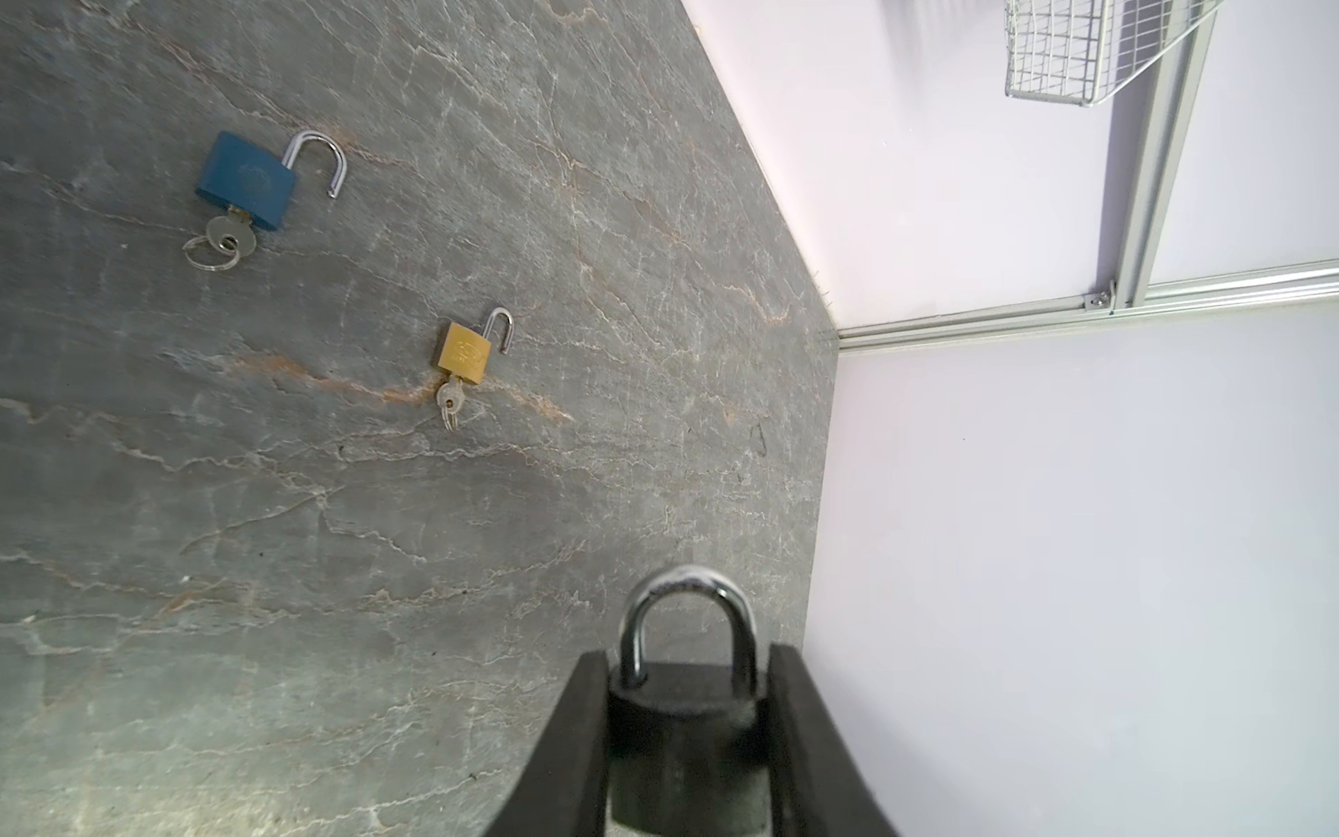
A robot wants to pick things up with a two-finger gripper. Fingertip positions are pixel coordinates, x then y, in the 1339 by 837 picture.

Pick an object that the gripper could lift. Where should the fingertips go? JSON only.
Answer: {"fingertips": [[391, 329], [505, 405]]}

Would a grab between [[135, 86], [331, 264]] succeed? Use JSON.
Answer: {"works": true}

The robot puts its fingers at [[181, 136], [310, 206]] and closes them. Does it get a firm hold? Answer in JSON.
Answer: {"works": true}

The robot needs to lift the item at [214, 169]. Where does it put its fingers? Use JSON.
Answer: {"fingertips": [[160, 146], [314, 226]]}

